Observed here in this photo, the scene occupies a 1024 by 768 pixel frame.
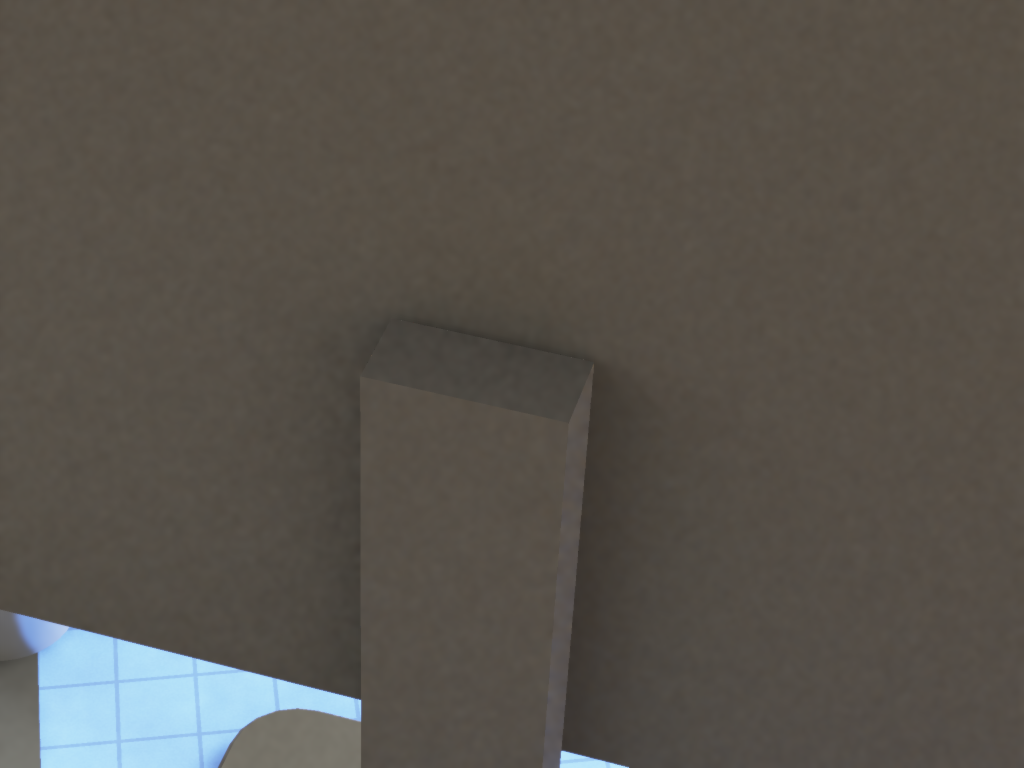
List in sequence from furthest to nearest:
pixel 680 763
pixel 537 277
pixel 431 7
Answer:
pixel 680 763, pixel 537 277, pixel 431 7

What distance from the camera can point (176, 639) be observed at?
70.7 centimetres

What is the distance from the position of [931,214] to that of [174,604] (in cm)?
28.1

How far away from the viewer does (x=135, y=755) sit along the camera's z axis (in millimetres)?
841

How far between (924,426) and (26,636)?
42.0cm

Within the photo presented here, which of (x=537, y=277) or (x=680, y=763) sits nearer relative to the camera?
(x=537, y=277)

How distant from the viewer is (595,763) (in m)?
0.848

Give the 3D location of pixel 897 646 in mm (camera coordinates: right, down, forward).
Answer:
(105, 72, 621)

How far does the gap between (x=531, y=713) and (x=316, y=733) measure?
21.7 cm

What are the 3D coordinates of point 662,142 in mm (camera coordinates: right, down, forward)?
(36, -57, 541)

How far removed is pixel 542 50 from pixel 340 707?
392 mm

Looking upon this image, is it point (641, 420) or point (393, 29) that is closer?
point (393, 29)

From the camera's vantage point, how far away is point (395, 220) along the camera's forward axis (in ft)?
1.898

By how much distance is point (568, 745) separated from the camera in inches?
27.00

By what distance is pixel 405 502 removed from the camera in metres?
0.603

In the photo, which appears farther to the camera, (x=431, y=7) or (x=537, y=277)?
(x=537, y=277)

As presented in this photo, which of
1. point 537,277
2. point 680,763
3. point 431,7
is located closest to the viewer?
point 431,7

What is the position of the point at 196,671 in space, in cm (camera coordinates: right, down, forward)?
(-12.1, 11.0, 87.4)

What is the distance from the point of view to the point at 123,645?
88.3 cm

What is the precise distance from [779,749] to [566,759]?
0.199 metres

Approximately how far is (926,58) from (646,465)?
0.148 m

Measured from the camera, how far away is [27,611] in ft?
2.361

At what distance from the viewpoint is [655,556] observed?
62.6 centimetres
